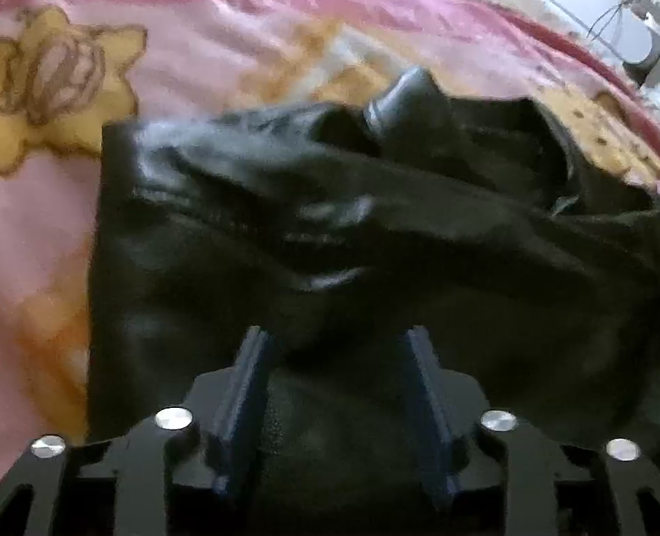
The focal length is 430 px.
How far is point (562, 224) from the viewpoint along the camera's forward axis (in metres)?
0.20

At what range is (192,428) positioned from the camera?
75 millimetres

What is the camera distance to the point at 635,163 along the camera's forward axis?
383 millimetres

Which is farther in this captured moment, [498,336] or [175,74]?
[175,74]

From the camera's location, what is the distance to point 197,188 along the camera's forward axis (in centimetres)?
14.7

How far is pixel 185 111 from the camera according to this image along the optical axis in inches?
9.11

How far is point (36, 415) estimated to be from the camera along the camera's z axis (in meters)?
0.12

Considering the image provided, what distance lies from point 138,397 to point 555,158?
300 millimetres

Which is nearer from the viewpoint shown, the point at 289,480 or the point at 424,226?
the point at 289,480

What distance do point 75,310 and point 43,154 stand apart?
0.324 ft

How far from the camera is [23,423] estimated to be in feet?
0.39

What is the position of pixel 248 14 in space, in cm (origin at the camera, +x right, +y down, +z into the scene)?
(-7.3, -22.4, 32.8)

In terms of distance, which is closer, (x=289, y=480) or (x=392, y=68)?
(x=289, y=480)

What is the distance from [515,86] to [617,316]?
0.29 meters

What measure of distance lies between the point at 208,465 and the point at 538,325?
0.488 feet

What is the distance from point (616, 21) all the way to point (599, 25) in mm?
81

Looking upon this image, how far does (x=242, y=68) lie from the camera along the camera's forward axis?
27.3 cm

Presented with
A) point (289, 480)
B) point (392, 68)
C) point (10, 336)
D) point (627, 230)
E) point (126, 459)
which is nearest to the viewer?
point (126, 459)

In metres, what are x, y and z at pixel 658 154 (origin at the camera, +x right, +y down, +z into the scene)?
(0.432, -0.141, 0.424)

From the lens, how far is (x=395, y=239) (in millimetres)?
155

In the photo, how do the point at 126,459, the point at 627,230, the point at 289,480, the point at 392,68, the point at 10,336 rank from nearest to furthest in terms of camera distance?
1. the point at 126,459
2. the point at 289,480
3. the point at 10,336
4. the point at 627,230
5. the point at 392,68

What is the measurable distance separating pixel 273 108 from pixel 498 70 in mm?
303

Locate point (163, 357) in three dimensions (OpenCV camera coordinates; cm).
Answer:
(-4.7, 2.6, 11.2)
